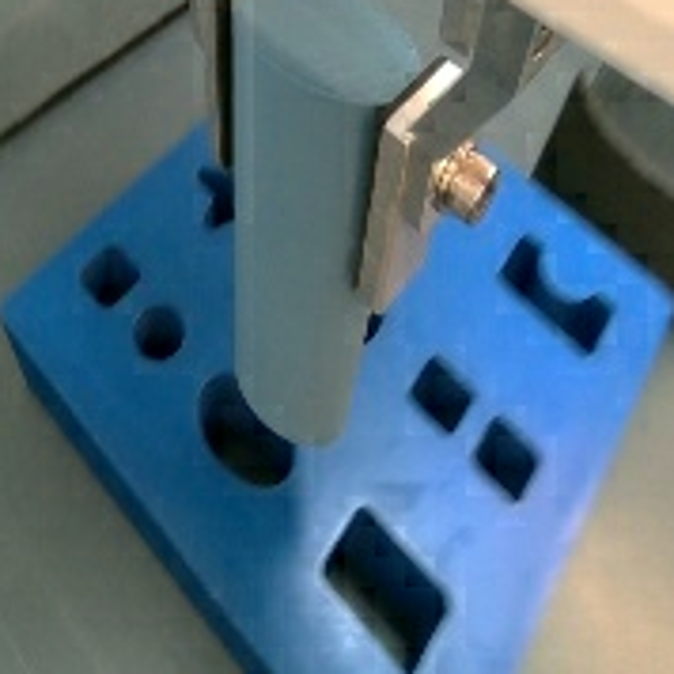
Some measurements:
As far as I can tell, the surface at x=62, y=96 is 365mm from the camera.
In the comparison between the surface at x=153, y=191 and the surface at x=490, y=501, the closer to the camera is the surface at x=490, y=501.
In camera coordinates, the surface at x=566, y=638 has a depth of 277mm.
